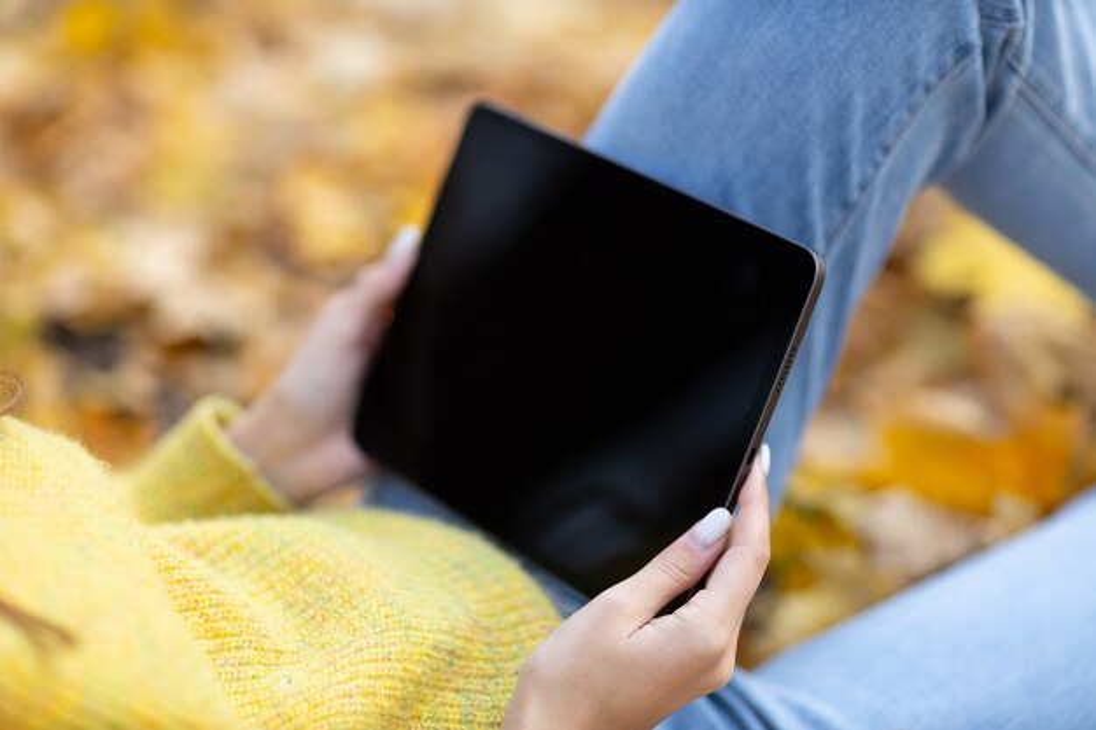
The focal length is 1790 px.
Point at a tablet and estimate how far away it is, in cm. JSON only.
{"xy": [580, 354], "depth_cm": 81.1}
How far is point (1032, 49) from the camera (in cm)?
79.7
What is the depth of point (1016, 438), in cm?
104.7
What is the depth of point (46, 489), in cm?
66.2
